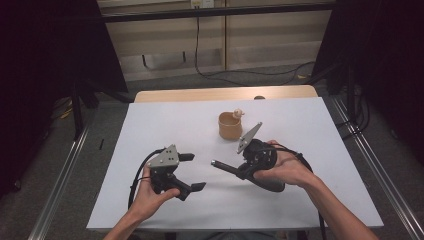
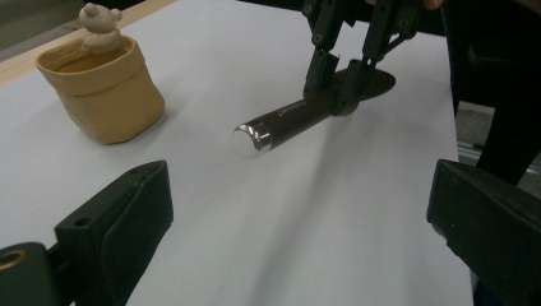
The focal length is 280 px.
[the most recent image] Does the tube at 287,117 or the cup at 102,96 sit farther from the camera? the cup
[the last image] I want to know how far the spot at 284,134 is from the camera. around 150 mm
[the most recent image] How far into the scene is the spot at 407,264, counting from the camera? around 194 mm
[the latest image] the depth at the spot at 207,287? around 179 mm
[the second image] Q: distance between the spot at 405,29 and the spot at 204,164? around 186 mm
